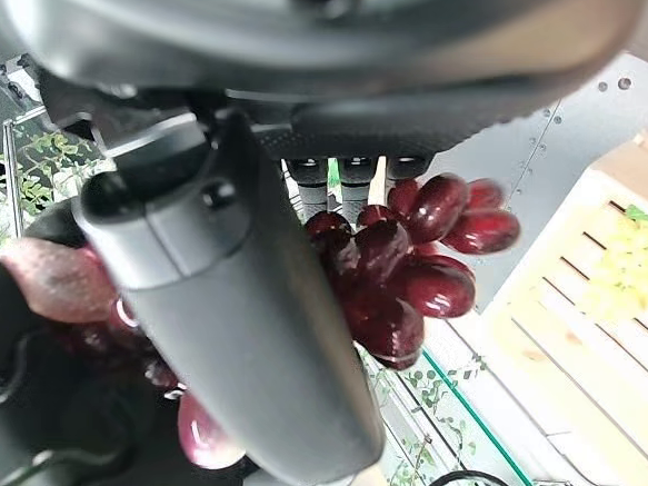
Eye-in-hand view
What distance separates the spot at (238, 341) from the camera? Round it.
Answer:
roughly 6cm
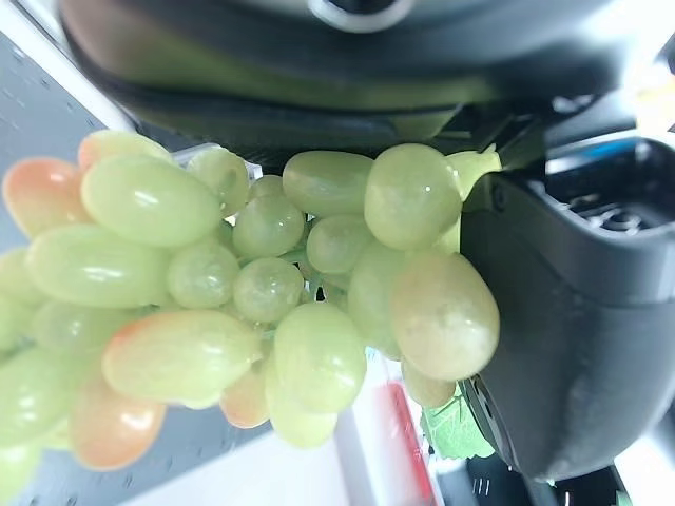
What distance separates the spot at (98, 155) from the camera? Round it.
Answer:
roughly 8cm
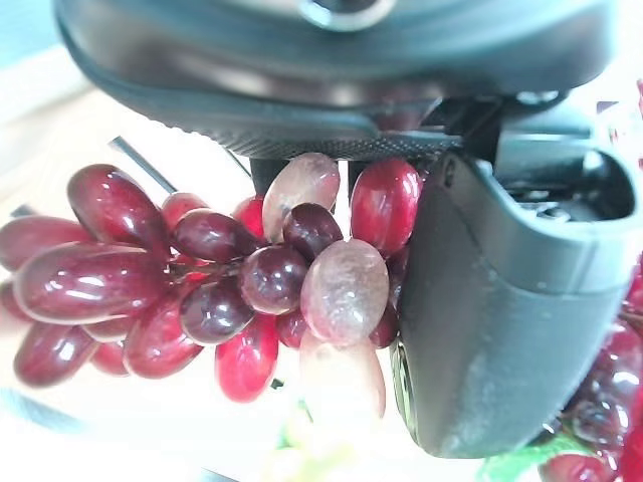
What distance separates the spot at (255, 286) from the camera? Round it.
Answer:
roughly 7cm
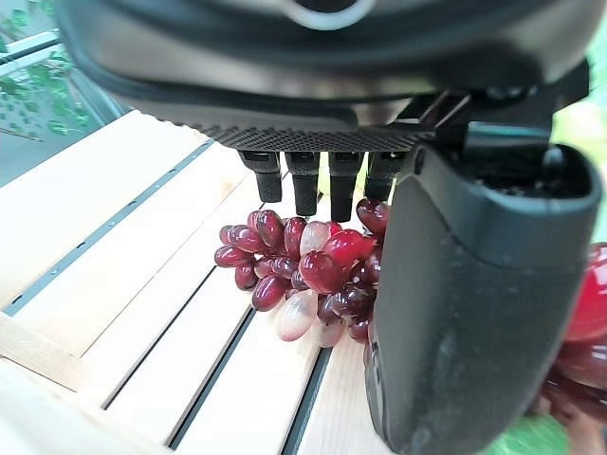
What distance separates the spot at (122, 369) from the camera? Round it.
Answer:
roughly 20cm
